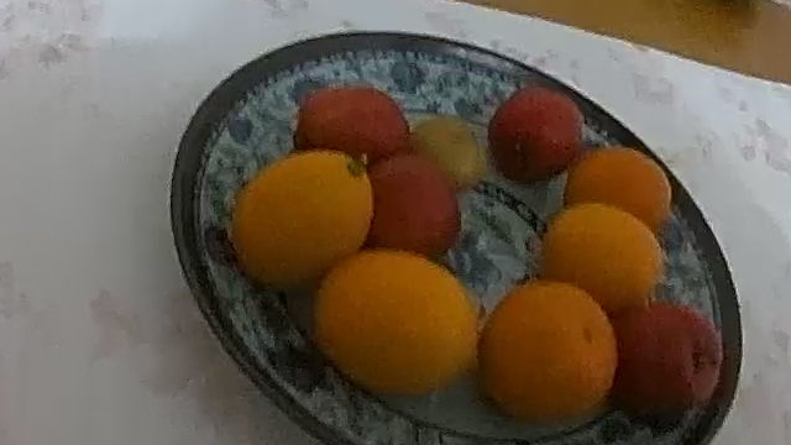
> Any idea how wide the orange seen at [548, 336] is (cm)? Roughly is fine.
3 centimeters
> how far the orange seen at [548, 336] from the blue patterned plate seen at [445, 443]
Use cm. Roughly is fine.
4 centimeters
